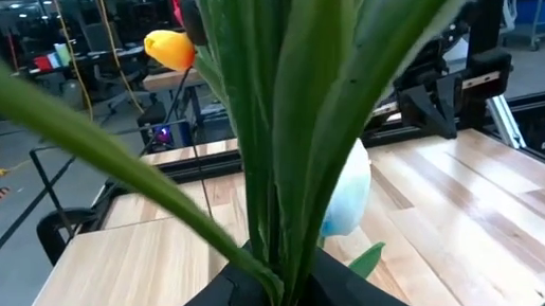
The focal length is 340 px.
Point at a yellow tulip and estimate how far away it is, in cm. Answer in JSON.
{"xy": [168, 47], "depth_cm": 28.3}
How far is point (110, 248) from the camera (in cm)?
44.6
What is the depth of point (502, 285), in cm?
35.1
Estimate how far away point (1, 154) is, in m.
3.712
